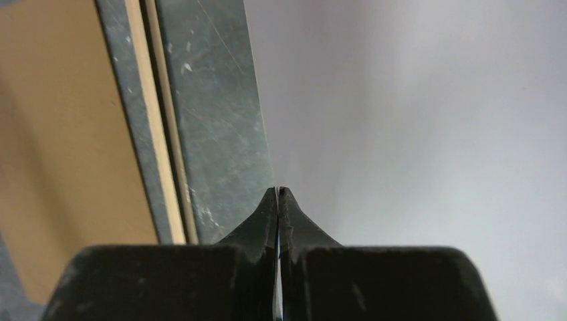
- the spot at pixel (28, 138) vs the spot at pixel (229, 119), which is further away
= spot at pixel (28, 138)
- Judging by depth only, is the spot at pixel (71, 225) nearer to the viewer than the spot at pixel (514, 134)?
= no
- Between the spot at pixel (180, 55) and the spot at pixel (496, 277), what's closest to the camera?
= spot at pixel (496, 277)
- What is the distance between the camera and the spot at pixel (45, 92) (mm)? Number only.
= 327
- Estimate the real-world distance between the spot at pixel (514, 134) and the spot at pixel (45, 92). (Unit: mm) Number only.
= 451
- If I drew a straight line from the spot at pixel (28, 138) to the spot at pixel (180, 55), how long would it be (mm)? Number only.
= 254
